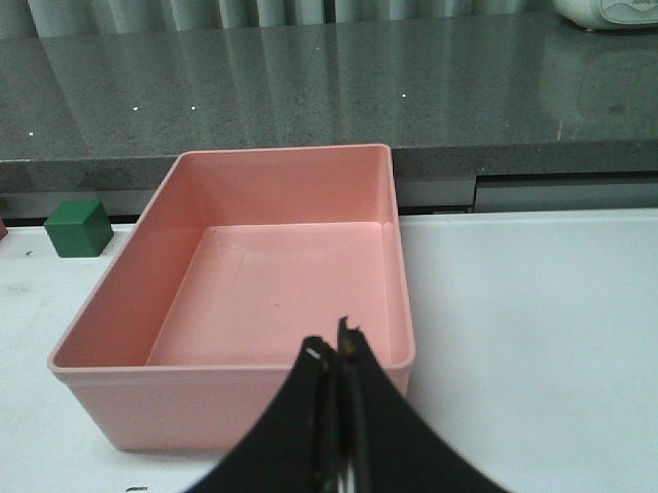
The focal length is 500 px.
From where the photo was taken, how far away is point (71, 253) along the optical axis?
60.2 cm

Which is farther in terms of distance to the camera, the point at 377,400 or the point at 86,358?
the point at 86,358

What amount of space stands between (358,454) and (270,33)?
3.600 feet

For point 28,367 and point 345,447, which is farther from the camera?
point 28,367

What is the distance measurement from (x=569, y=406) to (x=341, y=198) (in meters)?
0.32

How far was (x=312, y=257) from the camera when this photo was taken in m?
0.57

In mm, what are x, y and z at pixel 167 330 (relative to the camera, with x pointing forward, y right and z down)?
(488, -152, 92)

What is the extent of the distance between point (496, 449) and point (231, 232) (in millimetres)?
378

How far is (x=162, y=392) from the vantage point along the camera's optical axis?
13.34 inches

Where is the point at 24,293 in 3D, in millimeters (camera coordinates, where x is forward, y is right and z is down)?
(558, -329, 64)

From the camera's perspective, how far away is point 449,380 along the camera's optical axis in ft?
1.40

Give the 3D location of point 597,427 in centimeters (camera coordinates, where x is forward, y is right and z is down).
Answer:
(38.3, 20.4, 14.5)

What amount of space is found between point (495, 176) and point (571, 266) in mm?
142

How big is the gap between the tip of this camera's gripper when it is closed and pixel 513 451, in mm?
315

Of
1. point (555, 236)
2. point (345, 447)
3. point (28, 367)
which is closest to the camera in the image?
point (345, 447)

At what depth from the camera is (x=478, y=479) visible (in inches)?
2.49

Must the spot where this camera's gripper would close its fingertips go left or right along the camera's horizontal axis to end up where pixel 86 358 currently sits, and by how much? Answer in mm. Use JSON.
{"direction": "left", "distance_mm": 176}

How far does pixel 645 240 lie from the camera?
0.56 meters

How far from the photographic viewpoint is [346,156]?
1.864 feet

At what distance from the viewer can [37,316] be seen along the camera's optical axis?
0.53 meters

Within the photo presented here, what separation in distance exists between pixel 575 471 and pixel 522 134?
37.1cm

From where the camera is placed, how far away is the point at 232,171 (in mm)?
584

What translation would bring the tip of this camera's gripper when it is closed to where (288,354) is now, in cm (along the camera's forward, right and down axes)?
(33.7, -3.6, 7.6)

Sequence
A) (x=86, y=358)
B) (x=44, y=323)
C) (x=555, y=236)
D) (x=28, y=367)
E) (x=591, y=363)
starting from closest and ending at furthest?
(x=86, y=358) → (x=591, y=363) → (x=28, y=367) → (x=44, y=323) → (x=555, y=236)

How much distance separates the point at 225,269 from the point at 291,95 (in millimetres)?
316

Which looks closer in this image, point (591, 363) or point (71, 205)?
point (591, 363)

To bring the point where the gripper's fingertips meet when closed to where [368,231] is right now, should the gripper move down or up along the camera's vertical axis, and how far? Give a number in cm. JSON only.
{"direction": "up", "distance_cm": 3.6}
